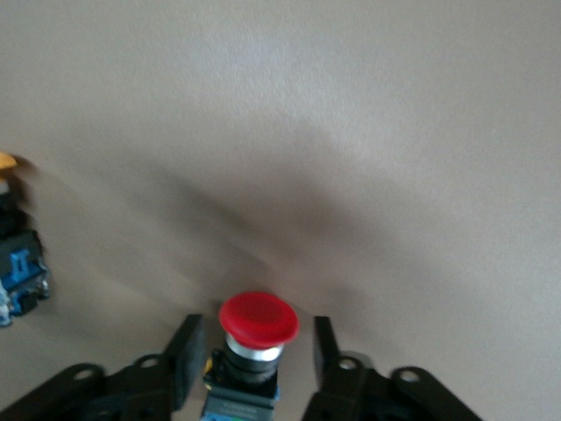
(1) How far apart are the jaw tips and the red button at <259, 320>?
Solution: The red button at <259, 320> sits 0.7 cm from the gripper's fingertips.
